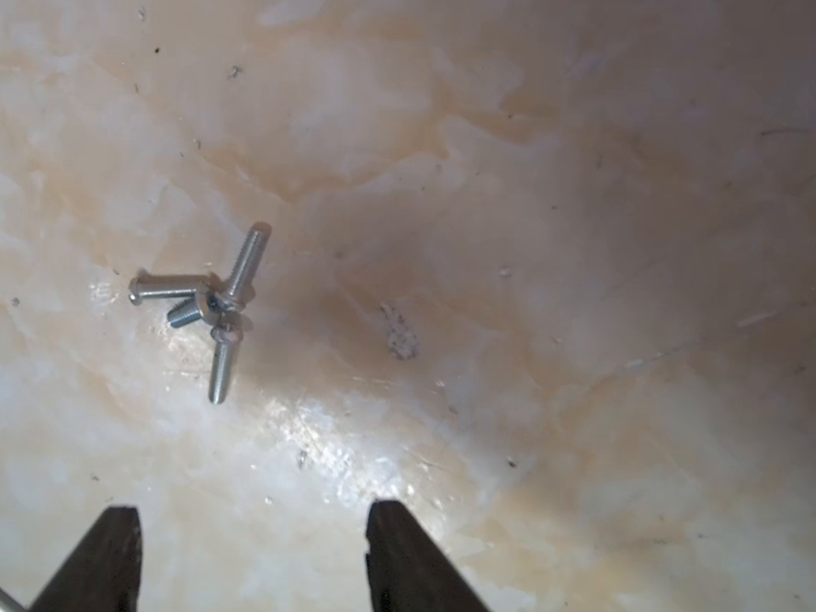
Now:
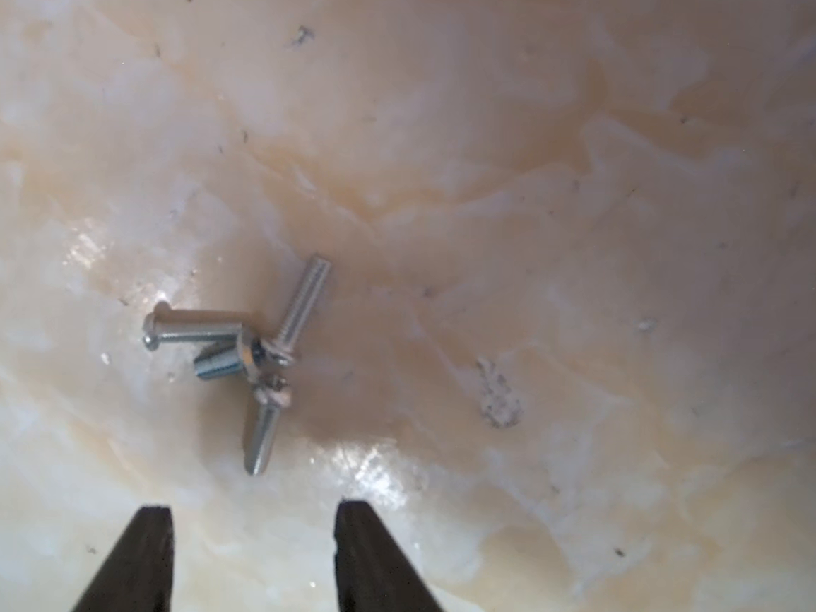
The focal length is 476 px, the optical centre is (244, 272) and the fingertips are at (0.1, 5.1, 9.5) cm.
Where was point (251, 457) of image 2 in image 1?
[213, 390]
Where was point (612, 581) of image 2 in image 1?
[509, 490]
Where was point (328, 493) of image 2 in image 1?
[276, 419]
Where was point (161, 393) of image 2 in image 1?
[144, 341]
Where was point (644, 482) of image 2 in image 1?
[523, 401]
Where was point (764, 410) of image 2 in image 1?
[608, 337]
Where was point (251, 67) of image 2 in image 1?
[200, 96]
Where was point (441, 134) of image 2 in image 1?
[337, 136]
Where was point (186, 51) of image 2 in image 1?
[156, 87]
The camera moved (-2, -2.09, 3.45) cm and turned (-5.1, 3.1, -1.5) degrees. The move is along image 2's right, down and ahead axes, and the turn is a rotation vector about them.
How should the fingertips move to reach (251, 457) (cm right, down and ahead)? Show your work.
In image 1: (213, 390)
Lens distortion: small
Corrected for the turn = (213, 390) rotated by (5.1, -3.1, 1.5) degrees = (185, 345)
Shift in y = 345 - 457 = -112 px
Pixels from centre = 345 - 272 = 73 px
Depth = (focal length * move down - pixels from centre * move ahead) / shift = (476 * (-2.09) - 73 * 3.45) / (-112) = (-994.84 - 251.85) / (-112) = -1246.69 / (-112) = 11.1 cm
Right of the camera: about 0.1 cm
Down from the camera: about 4.1 cm
From the fingertips = (right, down, depth) - fingertips = (0.1, 4.1, 11.1) - (0.1, 5.1, 9.5) = (0.0, -1.0, 1.6) cm
Between the fingers? no
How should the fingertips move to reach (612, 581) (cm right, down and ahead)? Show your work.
In image 1: (509, 490)
Lens distortion: small
Corrected for the turn = (509, 490) rotated by (5.1, -3.1, 1.5) degrees = (463, 442)
Shift in x = 463 - 612 = -149 px
Pixels from centre = 463 - 244 = 219 px
Depth = (focal length * move right - pixels from centre * move ahead) / shift = (476 * (-2) - 219 * 3.45) / (-149) = (-952 - 755.55) / (-149) = -1707.55 / (-149) = 11.5 cm
Right of the camera: about 8.9 cm
Down from the camera: about 7.0 cm
From the fingertips = (right, down, depth) - fingertips = (8.9, 7.0, 11.5) - (0.1, 5.1, 9.5) = (8.8, 1.9, 2.0) cm
Between the fingers? no
